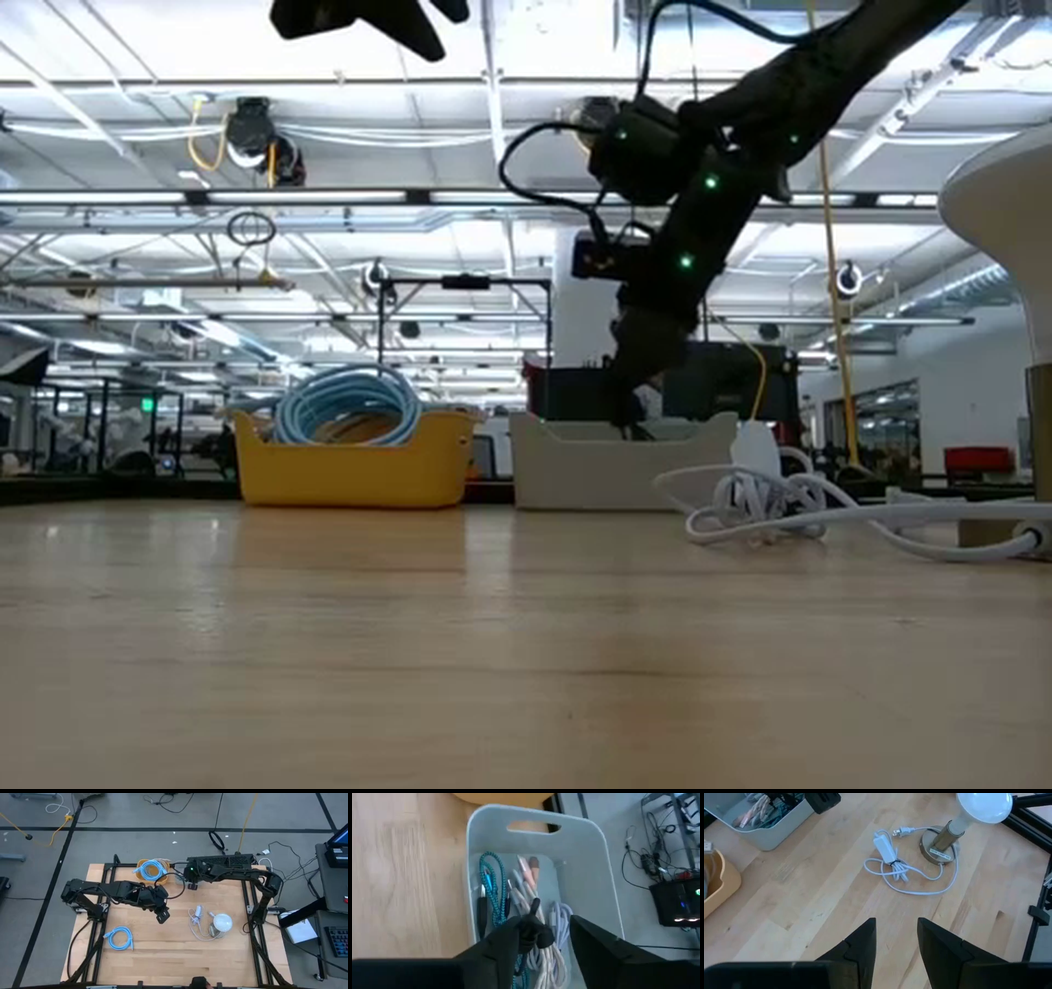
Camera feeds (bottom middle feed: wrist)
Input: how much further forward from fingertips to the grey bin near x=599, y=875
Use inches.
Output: 3.3 inches
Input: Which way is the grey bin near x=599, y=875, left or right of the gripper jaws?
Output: Right
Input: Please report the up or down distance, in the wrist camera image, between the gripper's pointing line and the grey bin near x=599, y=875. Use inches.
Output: 0.3 inches up
